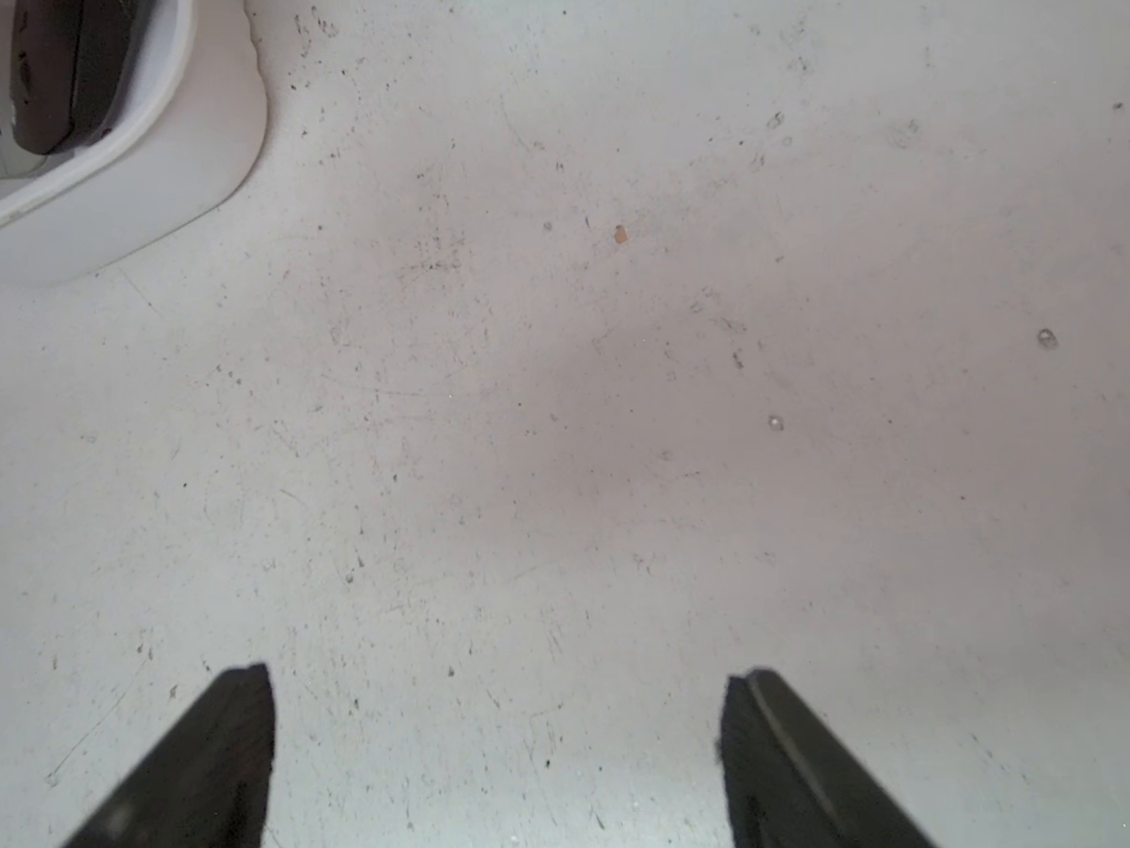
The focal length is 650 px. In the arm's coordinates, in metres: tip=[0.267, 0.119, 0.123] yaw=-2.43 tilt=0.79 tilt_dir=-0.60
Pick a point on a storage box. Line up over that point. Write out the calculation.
Storage box: pixel (202, 158)
Going straight down, the gripper lands at: (608, 624)
Error right in the image: about -0.146 m
Error up in the image: about 0.154 m
Image right, in the arm's axes = (cos(yaw), sin(yaw)) = (cos(-2.43), sin(-2.43)) = (-0.757, -0.653)
Image up, in the arm's axes = (-sin(yaw), cos(yaw)) = (0.653, -0.757)
Move = error right * image right + error up * image up = -0.146 * (-0.757, -0.653) + 0.154 * (0.653, -0.757) = (0.211, -0.021) m
Goal = tip + move = (0.267, 0.119) + (0.211, -0.021) = (0.478, 0.098) m
Length of the move = sqrt(0.211^2 + (-0.021)^2) = 0.212 m
Lined up before moving (within 0.02 m)? 0.212 >= 0.02, so no
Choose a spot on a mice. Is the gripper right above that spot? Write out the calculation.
Mice: pixel (73, 25)
Going straight down, the gripper lands at: (608, 624)
Error right in the image: about -0.185 m
Error up in the image: about 0.194 m
Image right, in the arm's axes = (cos(yaw), sin(yaw)) = (cos(-2.43), sin(-2.43)) = (-0.757, -0.653)
Image up, in the arm's axes = (-sin(yaw), cos(yaw)) = (0.653, -0.757)
Move = error right * image right + error up * image up = -0.185 * (-0.757, -0.653) + 0.194 * (0.653, -0.757) = (0.267, -0.026) m
Goal = tip + move = (0.267, 0.119) + (0.267, -0.026) = (0.534, 0.093) m
Length of the move = sqrt(0.267^2 + (-0.026)^2) = 0.268 m
Lined up (within 0.02 m)? 0.268 >= 0.02, so no
